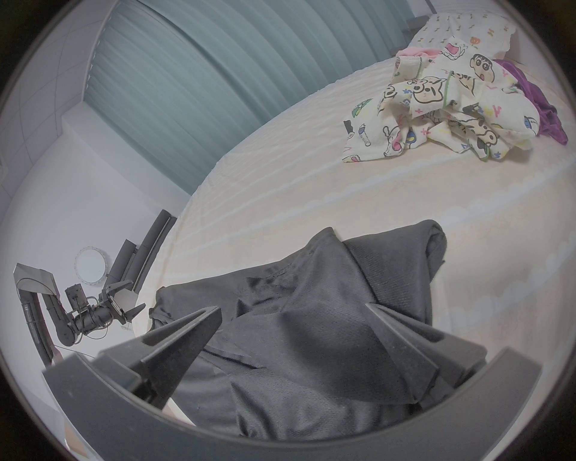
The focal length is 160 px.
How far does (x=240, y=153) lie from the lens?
811 millimetres

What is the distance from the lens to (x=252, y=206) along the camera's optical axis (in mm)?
316

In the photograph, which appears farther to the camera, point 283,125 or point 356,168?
point 283,125

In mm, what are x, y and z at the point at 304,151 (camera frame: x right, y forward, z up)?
(37, 320, 174)

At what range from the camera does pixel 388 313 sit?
0.237 feet

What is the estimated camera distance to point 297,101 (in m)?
1.126

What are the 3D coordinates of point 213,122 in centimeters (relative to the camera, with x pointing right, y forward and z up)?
(-78.3, 134.8, 115.1)

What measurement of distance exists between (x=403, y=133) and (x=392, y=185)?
8.3 centimetres

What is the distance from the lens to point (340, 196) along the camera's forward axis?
7.29 inches

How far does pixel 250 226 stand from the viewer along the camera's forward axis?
275mm

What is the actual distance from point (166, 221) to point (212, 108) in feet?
5.232

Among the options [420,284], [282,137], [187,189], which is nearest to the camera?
[420,284]

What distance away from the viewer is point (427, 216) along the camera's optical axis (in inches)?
4.28

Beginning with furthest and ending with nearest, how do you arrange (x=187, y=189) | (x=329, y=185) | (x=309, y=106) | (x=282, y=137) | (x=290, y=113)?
(x=187, y=189) → (x=290, y=113) → (x=309, y=106) → (x=282, y=137) → (x=329, y=185)

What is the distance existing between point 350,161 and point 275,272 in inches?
7.28

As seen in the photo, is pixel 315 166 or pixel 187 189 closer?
pixel 315 166

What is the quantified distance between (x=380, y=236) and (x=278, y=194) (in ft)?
0.638

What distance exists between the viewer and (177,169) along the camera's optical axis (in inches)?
73.20

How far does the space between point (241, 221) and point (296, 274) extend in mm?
201

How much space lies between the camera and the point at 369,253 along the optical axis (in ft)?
0.383

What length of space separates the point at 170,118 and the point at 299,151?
6.521ft

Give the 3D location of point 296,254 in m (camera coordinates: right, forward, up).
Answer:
(0.010, 0.171, -0.026)

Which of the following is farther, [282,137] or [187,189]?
[187,189]
